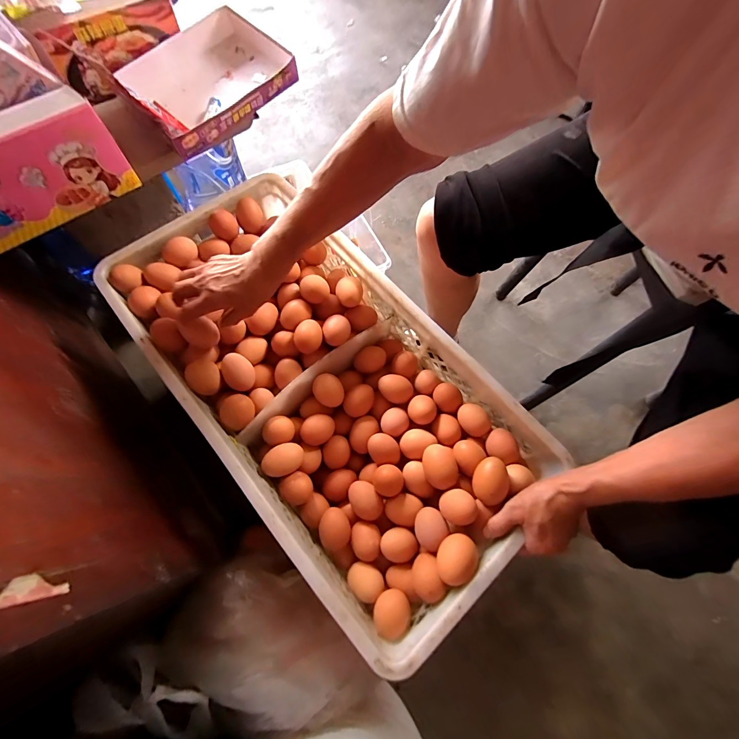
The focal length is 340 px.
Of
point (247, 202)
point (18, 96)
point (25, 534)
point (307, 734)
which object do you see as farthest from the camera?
point (247, 202)

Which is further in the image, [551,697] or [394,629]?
[551,697]

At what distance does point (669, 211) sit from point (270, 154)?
108.8 cm

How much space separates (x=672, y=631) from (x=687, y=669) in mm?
60

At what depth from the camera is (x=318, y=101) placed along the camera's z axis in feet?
3.616

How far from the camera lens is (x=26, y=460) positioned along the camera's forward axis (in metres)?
0.297

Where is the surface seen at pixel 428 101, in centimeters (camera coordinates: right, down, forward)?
(4.4, -20.0, 25.4)

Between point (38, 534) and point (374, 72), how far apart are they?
4.741ft

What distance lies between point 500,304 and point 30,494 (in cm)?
91.6

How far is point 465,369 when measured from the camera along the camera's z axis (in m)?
0.473

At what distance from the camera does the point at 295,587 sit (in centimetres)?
50.9

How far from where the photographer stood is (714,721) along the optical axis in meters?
0.601

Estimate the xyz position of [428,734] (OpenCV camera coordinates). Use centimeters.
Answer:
(9.9, 61.6, 57.5)

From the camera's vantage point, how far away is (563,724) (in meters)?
0.599

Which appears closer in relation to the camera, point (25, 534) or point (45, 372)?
point (25, 534)

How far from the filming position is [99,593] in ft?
0.855

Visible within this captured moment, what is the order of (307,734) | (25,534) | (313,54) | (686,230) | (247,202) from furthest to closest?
(313,54), (247,202), (307,734), (25,534), (686,230)

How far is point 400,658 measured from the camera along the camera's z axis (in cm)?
34.9

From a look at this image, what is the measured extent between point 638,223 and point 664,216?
0.028m

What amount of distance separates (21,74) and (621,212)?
0.589m

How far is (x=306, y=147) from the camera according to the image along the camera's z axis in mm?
1038

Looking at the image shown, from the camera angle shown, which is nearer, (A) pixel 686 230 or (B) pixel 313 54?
(A) pixel 686 230

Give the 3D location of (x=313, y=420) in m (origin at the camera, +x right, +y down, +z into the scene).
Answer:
(-0.081, 0.074, 0.495)
